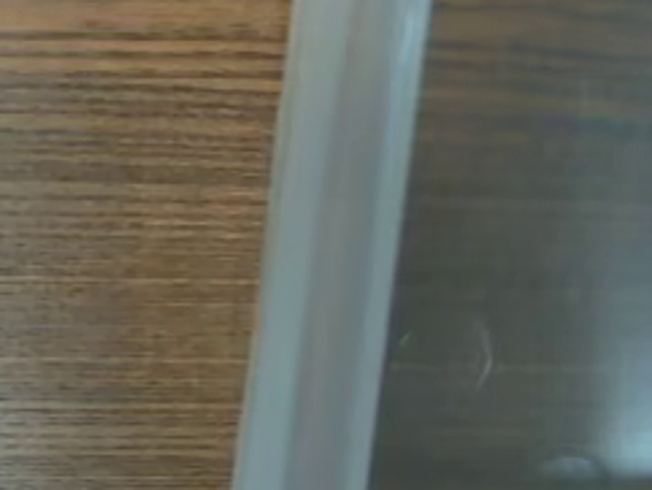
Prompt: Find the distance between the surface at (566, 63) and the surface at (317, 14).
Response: 0.041 m.

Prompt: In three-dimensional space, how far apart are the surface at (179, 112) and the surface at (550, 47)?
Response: 0.060 m.

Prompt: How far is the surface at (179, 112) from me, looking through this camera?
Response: 0.140 m.

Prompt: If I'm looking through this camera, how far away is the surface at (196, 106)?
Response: 0.140 m.

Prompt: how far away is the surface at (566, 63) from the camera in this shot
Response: 0.147 m.

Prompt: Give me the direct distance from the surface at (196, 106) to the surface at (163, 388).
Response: 0.050 m.

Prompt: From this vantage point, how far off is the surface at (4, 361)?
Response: 0.148 m.

